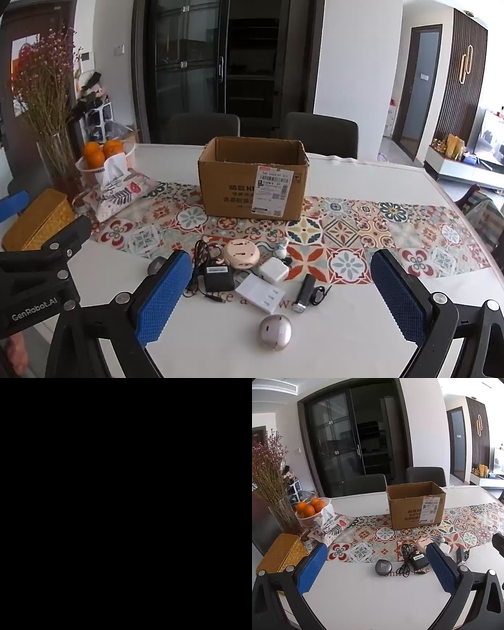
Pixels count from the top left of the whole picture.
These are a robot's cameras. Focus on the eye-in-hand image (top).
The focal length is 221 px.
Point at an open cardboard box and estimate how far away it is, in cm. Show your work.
Position in the image: (253, 178)
Edges: (198, 175), (306, 181)
Size in pixels = √((306 − 198)² + (181 − 175)²) = 108 px
Physical size ≈ 23.4 cm
Distance from the camera = focal length × physical size ÷ size in pixels = 221 × 23.4 ÷ 108 = 47.9 cm
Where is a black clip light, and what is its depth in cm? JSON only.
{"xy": [305, 291], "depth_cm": 34.7}
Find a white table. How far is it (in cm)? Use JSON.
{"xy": [224, 365], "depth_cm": 24.6}
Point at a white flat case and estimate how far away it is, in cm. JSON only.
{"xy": [261, 293], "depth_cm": 34.9}
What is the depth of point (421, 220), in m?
0.562
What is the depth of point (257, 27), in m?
1.554
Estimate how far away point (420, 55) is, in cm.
269.8
